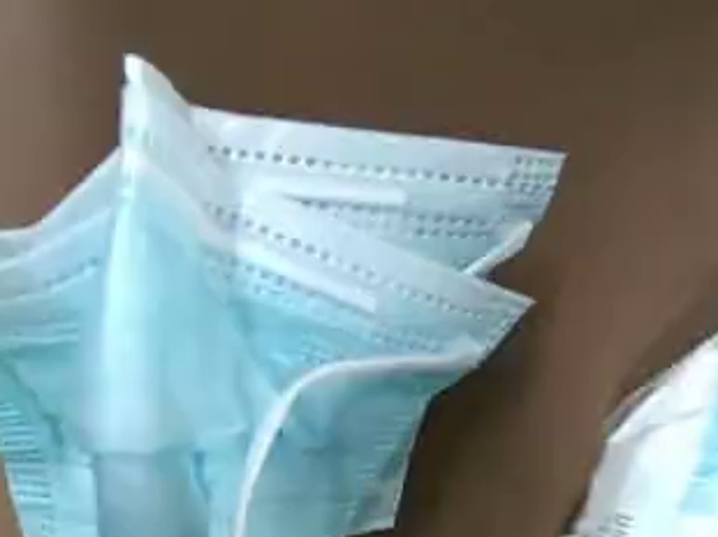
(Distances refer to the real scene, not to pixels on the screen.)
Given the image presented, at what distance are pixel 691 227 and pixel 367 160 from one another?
0.082 m

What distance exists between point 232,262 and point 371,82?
5.0 cm

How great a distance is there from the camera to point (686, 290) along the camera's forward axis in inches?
9.24

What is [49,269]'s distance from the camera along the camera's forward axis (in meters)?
0.182

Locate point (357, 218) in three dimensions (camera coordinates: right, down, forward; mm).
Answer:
(-1, -10, 197)

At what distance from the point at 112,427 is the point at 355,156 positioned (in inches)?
3.15

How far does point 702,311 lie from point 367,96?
103 mm

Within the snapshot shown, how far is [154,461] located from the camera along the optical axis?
0.508 feet

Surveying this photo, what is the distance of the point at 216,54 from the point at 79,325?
6.5 cm

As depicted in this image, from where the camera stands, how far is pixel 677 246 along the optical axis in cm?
22.8

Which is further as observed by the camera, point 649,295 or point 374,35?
point 649,295

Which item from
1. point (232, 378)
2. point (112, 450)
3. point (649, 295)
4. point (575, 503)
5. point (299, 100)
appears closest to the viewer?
point (112, 450)

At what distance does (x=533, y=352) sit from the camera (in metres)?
0.239

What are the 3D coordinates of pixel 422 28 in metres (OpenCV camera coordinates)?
(0.012, -0.049, 0.198)

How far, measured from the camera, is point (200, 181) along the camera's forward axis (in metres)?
0.184

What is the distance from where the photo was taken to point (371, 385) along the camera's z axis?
0.648ft

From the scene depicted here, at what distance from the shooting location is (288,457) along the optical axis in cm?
19.5

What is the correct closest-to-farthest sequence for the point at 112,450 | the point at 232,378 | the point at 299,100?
the point at 112,450, the point at 232,378, the point at 299,100

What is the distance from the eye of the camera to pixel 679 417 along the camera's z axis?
246 mm

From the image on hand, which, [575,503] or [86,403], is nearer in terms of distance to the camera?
[86,403]

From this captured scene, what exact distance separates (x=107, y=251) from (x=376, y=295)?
0.189ft

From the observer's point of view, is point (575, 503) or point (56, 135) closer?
point (56, 135)

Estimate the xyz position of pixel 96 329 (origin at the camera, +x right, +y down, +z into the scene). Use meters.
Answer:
(-0.051, 0.012, 0.169)
